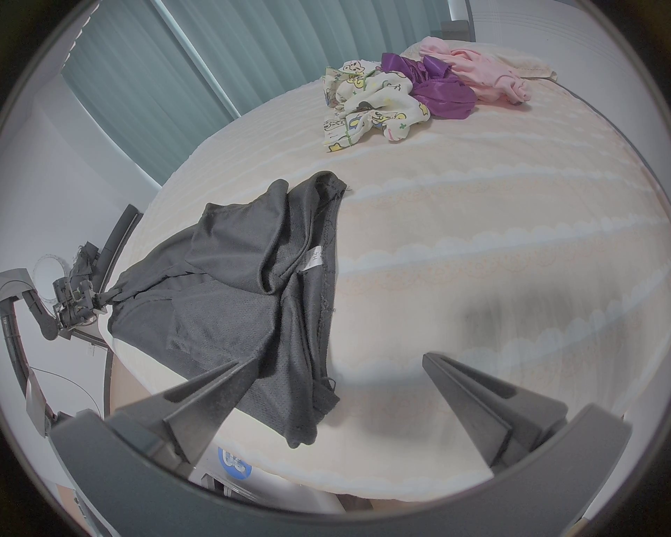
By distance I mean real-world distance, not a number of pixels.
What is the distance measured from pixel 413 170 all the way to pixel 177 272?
32.7cm

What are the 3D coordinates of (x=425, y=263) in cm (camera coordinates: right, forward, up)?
(6.2, 11.8, 0.4)

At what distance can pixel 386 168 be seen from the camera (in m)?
0.174

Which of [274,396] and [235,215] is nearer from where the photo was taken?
[274,396]

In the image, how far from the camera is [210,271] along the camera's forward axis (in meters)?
0.170

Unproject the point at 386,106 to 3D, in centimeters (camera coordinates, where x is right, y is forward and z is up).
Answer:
(6.8, 18.4, 21.5)

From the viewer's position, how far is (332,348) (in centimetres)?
11.2

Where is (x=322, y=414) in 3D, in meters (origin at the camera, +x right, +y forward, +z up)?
(-0.007, 0.089, -0.085)

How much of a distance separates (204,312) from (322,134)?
30.8cm

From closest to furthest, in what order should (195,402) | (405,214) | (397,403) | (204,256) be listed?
(195,402), (397,403), (405,214), (204,256)

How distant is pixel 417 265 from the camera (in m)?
0.119

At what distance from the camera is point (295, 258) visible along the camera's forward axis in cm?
14.2

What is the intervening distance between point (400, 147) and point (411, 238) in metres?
0.134

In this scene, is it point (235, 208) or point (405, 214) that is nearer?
point (405, 214)

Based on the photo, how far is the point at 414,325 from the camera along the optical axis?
102mm

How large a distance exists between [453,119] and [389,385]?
330 millimetres

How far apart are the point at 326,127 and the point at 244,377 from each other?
0.348 metres

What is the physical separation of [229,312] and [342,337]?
0.316ft

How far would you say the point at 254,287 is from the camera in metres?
0.135

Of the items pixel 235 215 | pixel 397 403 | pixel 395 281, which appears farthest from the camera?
pixel 235 215

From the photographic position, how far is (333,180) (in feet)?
0.535

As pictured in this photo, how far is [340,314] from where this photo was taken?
0.399 ft

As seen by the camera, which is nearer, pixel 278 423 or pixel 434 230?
pixel 278 423
